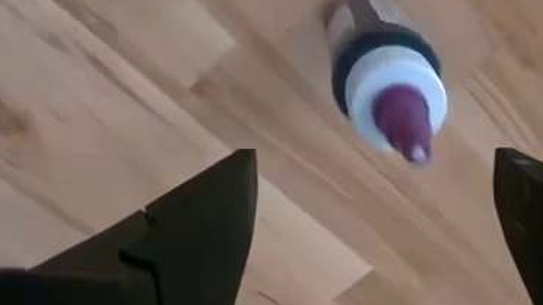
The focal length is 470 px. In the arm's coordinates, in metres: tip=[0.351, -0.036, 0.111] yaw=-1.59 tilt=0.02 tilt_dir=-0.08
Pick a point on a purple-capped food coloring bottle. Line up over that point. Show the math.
Purple-capped food coloring bottle: at (389, 85)
Spot straight below the gripper: (371, 131)
Gap right in the image ≈ 0.005 m
Gap up in the image ≈ 0.012 m
Image right, in the arm's axes = (cos(yaw), sin(yaw)) = (cos(-1.59), sin(-1.59)) = (-0.019, -1.000)
Image up, in the arm's axes = (-sin(yaw), cos(yaw)) = (1.000, -0.019)
Move = gap right × image right + gap up × image up = 0.005 × (-0.019, -1.000) + 0.012 × (1.000, -0.019) = (0.012, -0.005) m
Target = tip + move = (0.351, -0.036) + (0.012, -0.005) = (0.363, -0.041) m
Distance to move = √(0.012² + (-0.005)²) = 0.013 m
Lined up to begin with (within 0.02 m)? 0.013 < 0.02, so yes
